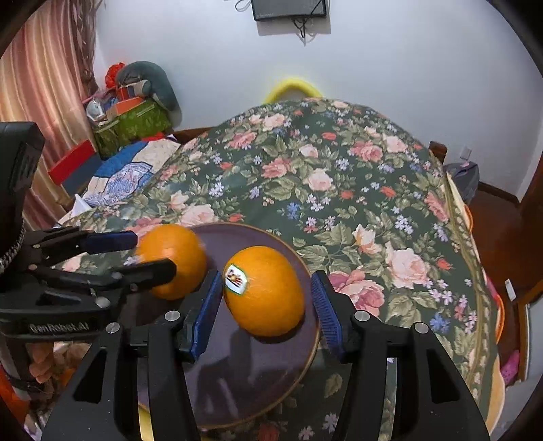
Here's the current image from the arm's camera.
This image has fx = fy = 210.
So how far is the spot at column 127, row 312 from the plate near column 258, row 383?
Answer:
0.142 meters
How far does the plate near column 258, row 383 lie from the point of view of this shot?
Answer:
0.113 meters
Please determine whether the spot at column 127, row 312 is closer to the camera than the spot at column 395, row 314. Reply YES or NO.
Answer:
NO
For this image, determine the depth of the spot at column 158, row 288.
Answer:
0.148 meters
